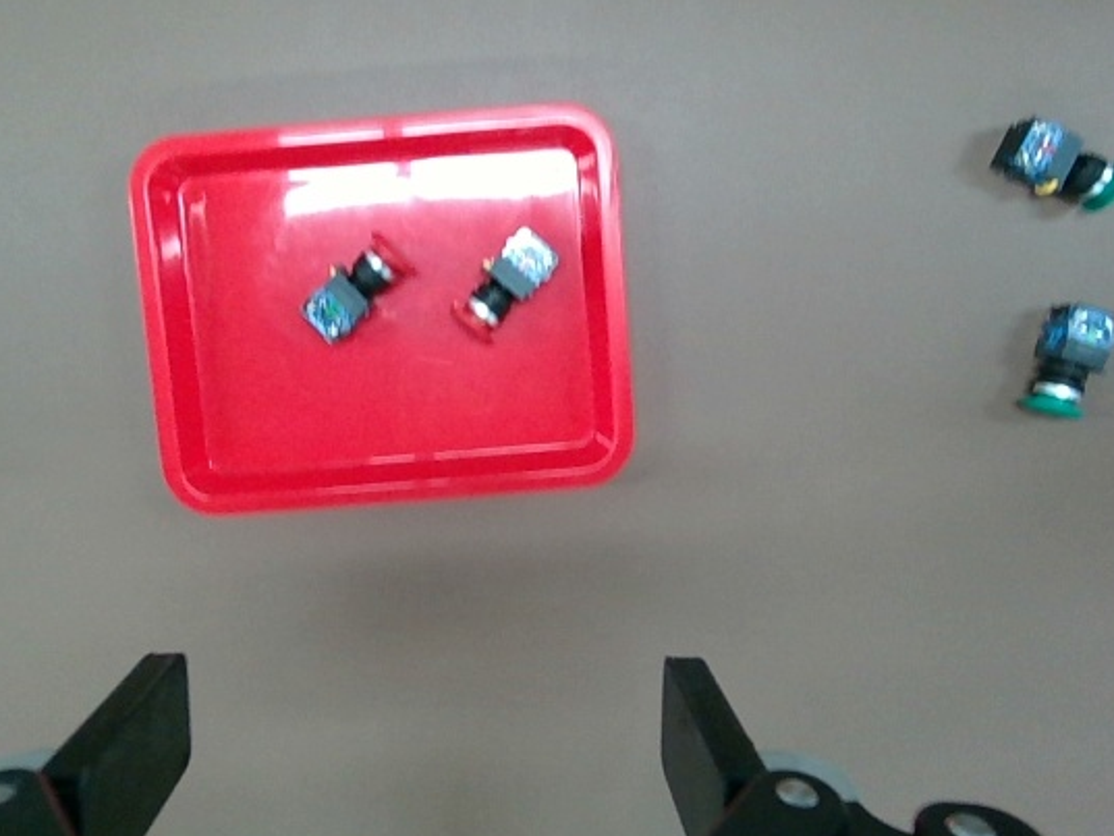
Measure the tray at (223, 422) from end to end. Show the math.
Real span ≈ 33.1 cm
Edge pixels: (147, 329), (624, 290)
Apparent span = √((624 − 147)² + (329 − 290)²) = 479 px
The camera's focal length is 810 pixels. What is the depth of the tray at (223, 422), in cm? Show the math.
Depth = focal length × real span ÷ apparent span = 810 × 33.1 ÷ 479 = 56.0 cm
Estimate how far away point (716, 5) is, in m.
0.559
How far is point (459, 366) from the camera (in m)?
0.584
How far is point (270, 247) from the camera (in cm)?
57.5
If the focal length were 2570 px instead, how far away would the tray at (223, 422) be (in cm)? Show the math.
Depth = focal length × real span ÷ apparent span = 2570 × 33.1 ÷ 479 = 177.6 cm
